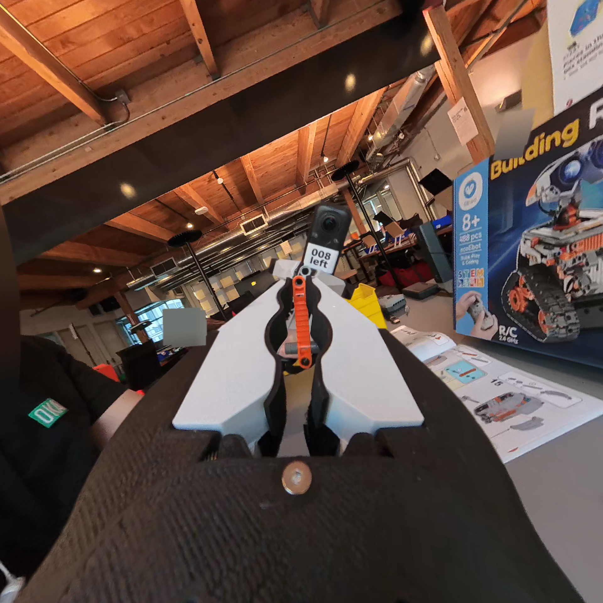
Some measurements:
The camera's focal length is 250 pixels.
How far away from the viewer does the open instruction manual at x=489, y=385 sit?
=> 10.8 in
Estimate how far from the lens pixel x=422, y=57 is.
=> 109.3 in
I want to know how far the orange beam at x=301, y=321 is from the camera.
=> 5.3 in
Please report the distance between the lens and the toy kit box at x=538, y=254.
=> 9.8 in
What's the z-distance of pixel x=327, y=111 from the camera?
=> 109.8 in
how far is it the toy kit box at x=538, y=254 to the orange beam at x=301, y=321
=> 10.5 in
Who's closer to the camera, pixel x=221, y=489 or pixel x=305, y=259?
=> pixel x=221, y=489
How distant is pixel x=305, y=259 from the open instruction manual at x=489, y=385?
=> 9.8 in
